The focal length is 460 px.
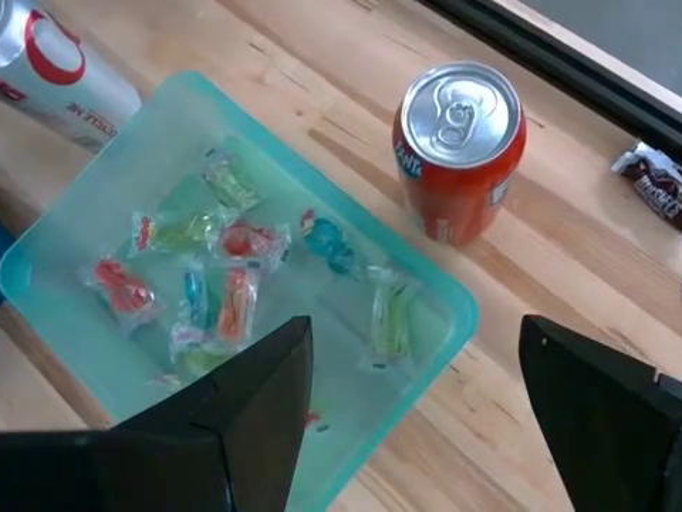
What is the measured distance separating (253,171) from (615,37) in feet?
4.193

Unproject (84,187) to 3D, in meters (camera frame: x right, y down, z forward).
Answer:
(-0.169, -0.046, 0.317)

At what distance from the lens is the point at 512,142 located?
0.202 meters

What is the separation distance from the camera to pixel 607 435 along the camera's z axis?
0.225 feet

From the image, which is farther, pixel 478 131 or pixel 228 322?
pixel 228 322

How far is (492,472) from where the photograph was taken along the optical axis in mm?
283

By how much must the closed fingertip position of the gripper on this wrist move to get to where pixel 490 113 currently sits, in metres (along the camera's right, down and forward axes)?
(0.049, -0.084, 0.098)

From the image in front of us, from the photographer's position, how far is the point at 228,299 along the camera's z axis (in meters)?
0.333

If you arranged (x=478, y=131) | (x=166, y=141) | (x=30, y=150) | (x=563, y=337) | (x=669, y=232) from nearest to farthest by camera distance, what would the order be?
(x=563, y=337) < (x=478, y=131) < (x=669, y=232) < (x=166, y=141) < (x=30, y=150)

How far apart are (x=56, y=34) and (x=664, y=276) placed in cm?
42.3

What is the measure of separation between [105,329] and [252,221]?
0.134 meters

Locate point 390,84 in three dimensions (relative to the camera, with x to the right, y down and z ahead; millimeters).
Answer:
(38, -133, 353)

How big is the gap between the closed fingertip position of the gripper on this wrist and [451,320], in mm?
203

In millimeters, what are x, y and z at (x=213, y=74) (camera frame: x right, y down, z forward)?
(-104, -150, 388)

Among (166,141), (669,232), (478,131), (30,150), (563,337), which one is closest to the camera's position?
(563,337)

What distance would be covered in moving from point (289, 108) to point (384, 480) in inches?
11.01

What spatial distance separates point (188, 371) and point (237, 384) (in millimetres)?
280

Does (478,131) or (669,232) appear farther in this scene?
(669,232)

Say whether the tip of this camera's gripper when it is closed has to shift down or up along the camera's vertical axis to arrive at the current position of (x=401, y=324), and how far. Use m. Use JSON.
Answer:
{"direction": "down", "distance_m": 0.028}

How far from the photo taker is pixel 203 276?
1.119 feet

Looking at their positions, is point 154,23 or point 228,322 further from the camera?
point 154,23

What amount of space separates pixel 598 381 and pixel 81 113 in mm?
381

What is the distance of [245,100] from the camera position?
37.7 centimetres

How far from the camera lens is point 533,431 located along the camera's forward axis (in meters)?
0.283

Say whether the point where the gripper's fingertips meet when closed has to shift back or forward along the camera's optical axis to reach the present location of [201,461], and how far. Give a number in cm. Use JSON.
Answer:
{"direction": "back", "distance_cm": 5.4}

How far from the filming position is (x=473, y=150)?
0.203 metres

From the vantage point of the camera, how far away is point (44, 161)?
0.402 m
